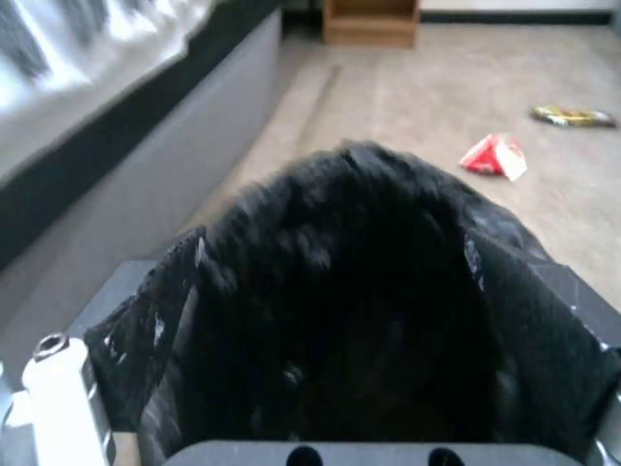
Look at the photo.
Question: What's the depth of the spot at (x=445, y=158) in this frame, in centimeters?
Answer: 80.7

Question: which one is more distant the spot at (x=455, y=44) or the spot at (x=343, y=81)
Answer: spot at (x=455, y=44)

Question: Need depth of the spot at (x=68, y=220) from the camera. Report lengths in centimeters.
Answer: 42.0

